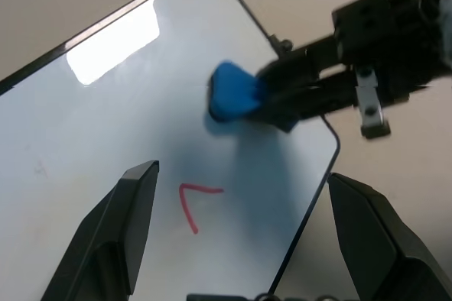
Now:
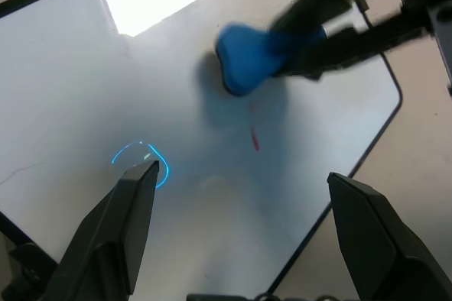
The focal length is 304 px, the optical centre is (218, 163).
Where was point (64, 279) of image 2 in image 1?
on the gripper
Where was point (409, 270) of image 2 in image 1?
on the gripper
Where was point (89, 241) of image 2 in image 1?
on the gripper
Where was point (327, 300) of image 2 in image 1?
on the gripper
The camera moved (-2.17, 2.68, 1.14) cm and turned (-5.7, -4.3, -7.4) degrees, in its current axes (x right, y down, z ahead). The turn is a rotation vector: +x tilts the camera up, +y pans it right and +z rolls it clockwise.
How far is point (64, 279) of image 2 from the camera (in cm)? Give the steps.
In image 1: it moves with the camera, so can't triangulate
Depth ≈ 6.7 cm
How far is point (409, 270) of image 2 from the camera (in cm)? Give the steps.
In image 1: it moves with the camera, so can't triangulate
Depth ≈ 7.8 cm
